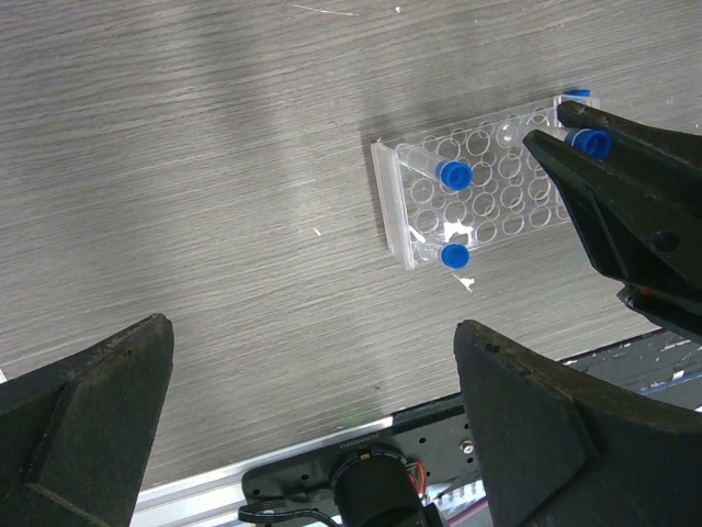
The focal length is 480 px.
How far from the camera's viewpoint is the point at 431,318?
0.361m

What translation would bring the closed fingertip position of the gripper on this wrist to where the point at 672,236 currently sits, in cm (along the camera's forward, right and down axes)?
(3.5, 13.2, -2.9)

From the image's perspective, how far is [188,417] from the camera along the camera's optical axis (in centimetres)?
33.8

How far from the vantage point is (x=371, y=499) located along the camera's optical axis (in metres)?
0.342

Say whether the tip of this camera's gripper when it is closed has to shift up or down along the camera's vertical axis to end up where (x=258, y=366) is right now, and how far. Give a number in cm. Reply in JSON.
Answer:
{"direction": "down", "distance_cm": 5.5}

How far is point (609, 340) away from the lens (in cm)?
41.8

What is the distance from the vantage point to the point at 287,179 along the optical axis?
291mm

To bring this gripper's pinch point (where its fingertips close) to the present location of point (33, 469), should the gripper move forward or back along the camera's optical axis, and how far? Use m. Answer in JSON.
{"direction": "back", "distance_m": 0.076}

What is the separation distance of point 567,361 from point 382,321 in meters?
0.179

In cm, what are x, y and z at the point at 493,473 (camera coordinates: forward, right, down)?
(11.8, 3.5, 5.1)

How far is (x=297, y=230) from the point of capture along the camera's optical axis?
0.306 m

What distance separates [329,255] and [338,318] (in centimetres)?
5.0

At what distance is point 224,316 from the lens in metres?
0.315

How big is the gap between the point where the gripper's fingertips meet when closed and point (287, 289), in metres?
0.174

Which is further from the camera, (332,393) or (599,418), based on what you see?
(332,393)

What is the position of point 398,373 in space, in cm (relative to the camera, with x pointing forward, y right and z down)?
(37.3, 3.7, 8.6)

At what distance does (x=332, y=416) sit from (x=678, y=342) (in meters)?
0.317

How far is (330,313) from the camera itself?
336 millimetres

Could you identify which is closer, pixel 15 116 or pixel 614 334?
pixel 15 116

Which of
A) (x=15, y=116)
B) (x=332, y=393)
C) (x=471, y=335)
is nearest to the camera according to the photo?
(x=471, y=335)

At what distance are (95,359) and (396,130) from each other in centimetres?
23.9

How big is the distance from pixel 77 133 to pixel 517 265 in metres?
0.305

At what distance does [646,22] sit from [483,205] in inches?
6.20

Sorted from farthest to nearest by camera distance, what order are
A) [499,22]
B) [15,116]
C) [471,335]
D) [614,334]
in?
[614,334] > [499,22] > [15,116] > [471,335]

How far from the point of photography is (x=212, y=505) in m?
0.376

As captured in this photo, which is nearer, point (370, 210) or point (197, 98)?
point (197, 98)

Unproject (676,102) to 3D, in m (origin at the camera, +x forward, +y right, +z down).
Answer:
(0.343, 0.226, -0.112)
